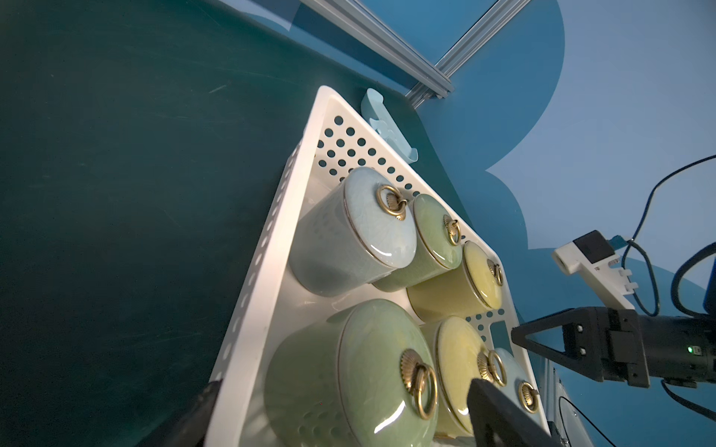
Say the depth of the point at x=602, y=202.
About 51.2 centimetres.

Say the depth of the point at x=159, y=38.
About 21.3 centimetres.

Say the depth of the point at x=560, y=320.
About 27.0 centimetres.

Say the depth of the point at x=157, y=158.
About 17.4 centimetres.

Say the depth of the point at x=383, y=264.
About 16.6 centimetres.

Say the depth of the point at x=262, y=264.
About 11.4 centimetres.

